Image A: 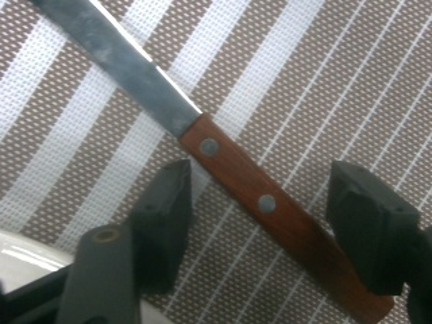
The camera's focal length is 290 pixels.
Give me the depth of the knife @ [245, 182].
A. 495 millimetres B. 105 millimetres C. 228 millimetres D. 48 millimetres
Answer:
B
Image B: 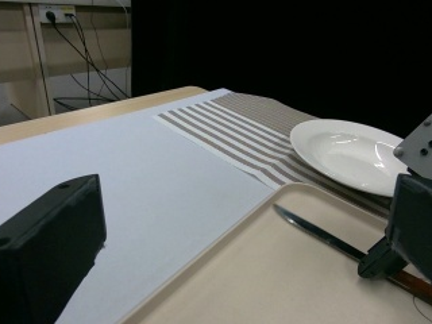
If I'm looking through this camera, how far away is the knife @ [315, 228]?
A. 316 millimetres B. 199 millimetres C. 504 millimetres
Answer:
A
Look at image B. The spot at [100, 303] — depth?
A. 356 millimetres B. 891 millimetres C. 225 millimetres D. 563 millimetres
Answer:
C
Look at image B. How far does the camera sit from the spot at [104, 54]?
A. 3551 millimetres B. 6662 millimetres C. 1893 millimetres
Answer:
C
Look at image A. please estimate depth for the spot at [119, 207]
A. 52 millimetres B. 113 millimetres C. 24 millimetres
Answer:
B
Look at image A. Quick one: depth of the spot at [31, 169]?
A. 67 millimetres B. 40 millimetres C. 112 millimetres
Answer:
C
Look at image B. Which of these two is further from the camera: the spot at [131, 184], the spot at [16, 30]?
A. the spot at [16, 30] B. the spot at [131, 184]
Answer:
A
